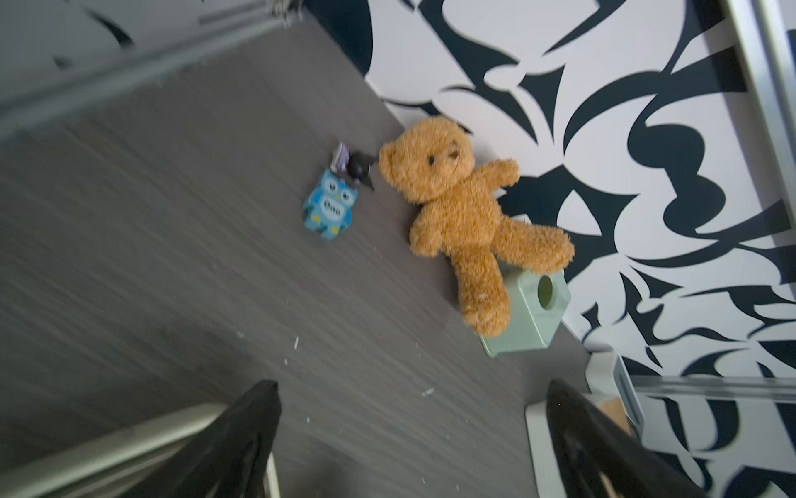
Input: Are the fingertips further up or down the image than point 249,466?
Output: Up
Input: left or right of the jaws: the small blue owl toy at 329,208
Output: Left
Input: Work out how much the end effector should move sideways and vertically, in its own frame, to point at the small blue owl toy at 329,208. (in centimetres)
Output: Left: 8.8 centimetres, down: 2.7 centimetres
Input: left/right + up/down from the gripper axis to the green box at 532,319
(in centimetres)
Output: Right: 18.3 centimetres, down: 19.1 centimetres
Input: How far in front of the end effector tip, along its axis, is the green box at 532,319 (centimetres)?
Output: Approx. 24.9 centimetres
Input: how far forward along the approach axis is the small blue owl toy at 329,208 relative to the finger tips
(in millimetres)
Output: Approx. 241 millimetres
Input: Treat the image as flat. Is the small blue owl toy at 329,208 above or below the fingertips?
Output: Above
